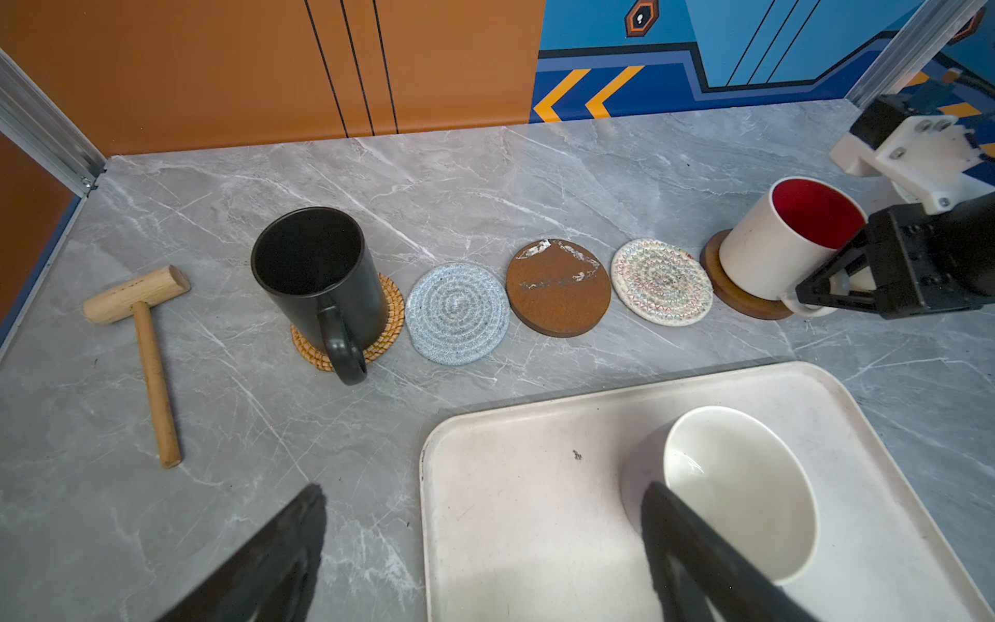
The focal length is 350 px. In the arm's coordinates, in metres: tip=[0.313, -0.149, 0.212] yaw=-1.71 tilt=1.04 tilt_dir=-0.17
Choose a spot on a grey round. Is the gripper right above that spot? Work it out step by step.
Grey round: at (457, 312)
Where the gripper would land: (468, 533)
Error right in the image ≈ -0.013 m
Error up in the image ≈ 0.175 m
Image right, in the arm's axes = (cos(yaw), sin(yaw)) = (cos(-1.71), sin(-1.71)) = (-0.139, -0.990)
Image up, in the arm's axes = (-sin(yaw), cos(yaw)) = (0.990, -0.139)
Move = error right · image right + error up · image up = -0.013 · (-0.139, -0.990) + 0.175 · (0.990, -0.139) = (0.175, -0.011) m
Goal = tip + move = (0.313, -0.149) + (0.175, -0.011) = (0.488, -0.160) m
Length of the move = √(0.175² + (-0.011)²) = 0.175 m
Lined up (within 0.02 m)? 0.175 ≥ 0.02, so no
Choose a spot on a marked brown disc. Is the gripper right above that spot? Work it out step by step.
Marked brown disc: at (557, 283)
Where the gripper would land: (468, 533)
Error right in the image ≈ 0.088 m
Error up in the image ≈ 0.205 m
Image right, in the arm's axes = (cos(yaw), sin(yaw)) = (cos(-1.71), sin(-1.71)) = (-0.139, -0.990)
Image up, in the arm's axes = (-sin(yaw), cos(yaw)) = (0.990, -0.139)
Move = error right · image right + error up · image up = 0.088 · (-0.139, -0.990) + 0.205 · (0.990, -0.139) = (0.191, -0.116) m
Goal = tip + move = (0.313, -0.149) + (0.191, -0.116) = (0.504, -0.265) m
Length of the move = √(0.191² + (-0.116)²) = 0.223 m
Lined up (within 0.02 m)? 0.223 ≥ 0.02, so no
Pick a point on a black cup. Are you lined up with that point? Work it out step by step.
Black cup: at (312, 262)
Where the gripper would land: (468, 533)
Error right in the image ≈ -0.144 m
Error up in the image ≈ 0.194 m
Image right, in the arm's axes = (cos(yaw), sin(yaw)) = (cos(-1.71), sin(-1.71)) = (-0.139, -0.990)
Image up, in the arm's axes = (-sin(yaw), cos(yaw)) = (0.990, -0.139)
Move = error right · image right + error up · image up = -0.144 · (-0.139, -0.990) + 0.194 · (0.990, -0.139) = (0.212, 0.116) m
Goal = tip + move = (0.313, -0.149) + (0.212, 0.116) = (0.525, -0.033) m
Length of the move = √(0.212² + 0.116²) = 0.242 m
Lined up (within 0.02 m)? 0.242 ≥ 0.02, so no
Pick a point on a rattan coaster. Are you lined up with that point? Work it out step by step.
Rattan coaster: at (395, 301)
Where the gripper would land: (468, 533)
Error right in the image ≈ -0.077 m
Error up in the image ≈ 0.187 m
Image right, in the arm's axes = (cos(yaw), sin(yaw)) = (cos(-1.71), sin(-1.71)) = (-0.139, -0.990)
Image up, in the arm's axes = (-sin(yaw), cos(yaw)) = (0.990, -0.139)
Move = error right · image right + error up · image up = -0.077 · (-0.139, -0.990) + 0.187 · (0.990, -0.139) = (0.196, 0.050) m
Goal = tip + move = (0.313, -0.149) + (0.196, 0.050) = (0.509, -0.099) m
Length of the move = √(0.196² + 0.050²) = 0.202 m
Lined up (within 0.02 m)? 0.202 ≥ 0.02, so no
